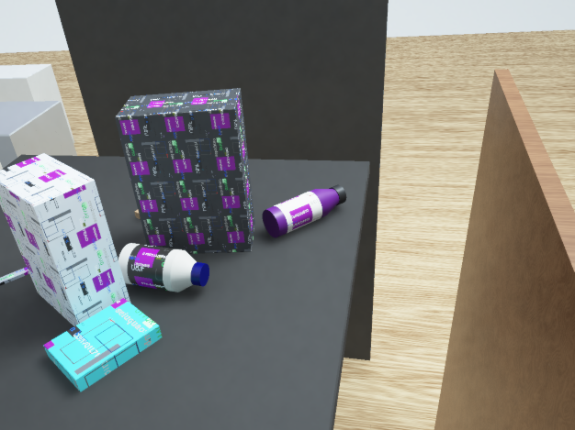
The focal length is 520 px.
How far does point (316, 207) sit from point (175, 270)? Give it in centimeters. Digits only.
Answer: 24.2
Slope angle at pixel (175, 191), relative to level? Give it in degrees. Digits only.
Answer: 90
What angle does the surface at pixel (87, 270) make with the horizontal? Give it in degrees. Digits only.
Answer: 90
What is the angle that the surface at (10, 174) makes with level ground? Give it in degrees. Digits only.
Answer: 0
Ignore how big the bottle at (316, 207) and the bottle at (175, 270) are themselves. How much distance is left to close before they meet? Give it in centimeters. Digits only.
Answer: 12.9
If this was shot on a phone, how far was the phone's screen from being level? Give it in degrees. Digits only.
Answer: 59
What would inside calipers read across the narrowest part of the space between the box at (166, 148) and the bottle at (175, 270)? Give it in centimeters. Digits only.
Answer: 2.9
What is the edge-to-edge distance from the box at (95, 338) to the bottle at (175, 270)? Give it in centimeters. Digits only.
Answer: 3.1
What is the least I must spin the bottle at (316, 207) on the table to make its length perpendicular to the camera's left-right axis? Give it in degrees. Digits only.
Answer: 56
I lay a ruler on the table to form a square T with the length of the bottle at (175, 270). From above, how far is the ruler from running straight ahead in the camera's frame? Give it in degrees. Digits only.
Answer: 17
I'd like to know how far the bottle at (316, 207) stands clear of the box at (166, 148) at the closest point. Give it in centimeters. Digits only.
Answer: 1.5
